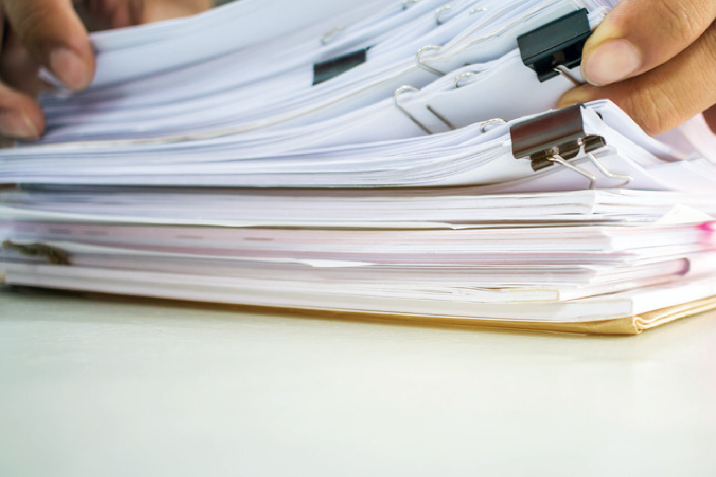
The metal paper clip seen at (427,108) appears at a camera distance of 9.8 inches.
